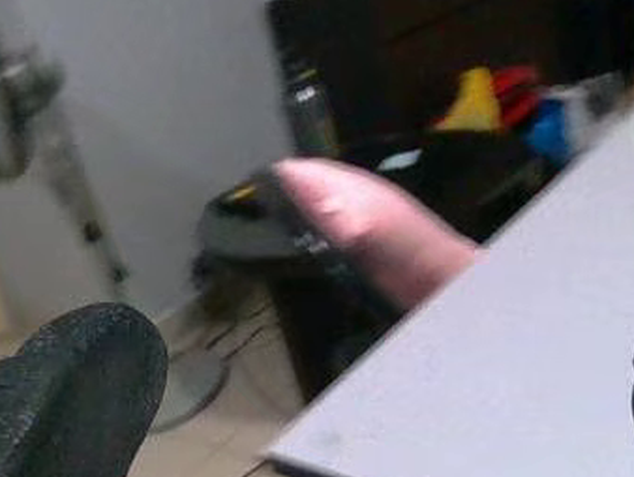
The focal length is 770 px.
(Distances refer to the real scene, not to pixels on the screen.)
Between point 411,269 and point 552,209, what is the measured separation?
11.92 inches

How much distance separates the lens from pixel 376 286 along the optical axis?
3.039 feet

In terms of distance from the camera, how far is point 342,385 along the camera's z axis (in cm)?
48.1

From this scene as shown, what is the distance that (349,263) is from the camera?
0.893 metres

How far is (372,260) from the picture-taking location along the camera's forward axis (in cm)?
91.5

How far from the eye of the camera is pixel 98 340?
3.20 inches

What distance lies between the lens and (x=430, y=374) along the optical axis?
46.6 centimetres

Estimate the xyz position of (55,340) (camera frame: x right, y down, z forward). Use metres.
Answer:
(-0.027, 0.011, 0.079)

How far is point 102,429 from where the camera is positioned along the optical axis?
80 millimetres

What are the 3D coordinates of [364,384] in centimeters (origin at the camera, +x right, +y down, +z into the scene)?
(3.0, 9.2, 47.7)

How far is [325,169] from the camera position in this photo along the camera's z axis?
1010 mm

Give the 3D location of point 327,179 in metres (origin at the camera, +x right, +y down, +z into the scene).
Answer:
(0.013, -0.073, 0.982)

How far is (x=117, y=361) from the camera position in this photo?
85 mm
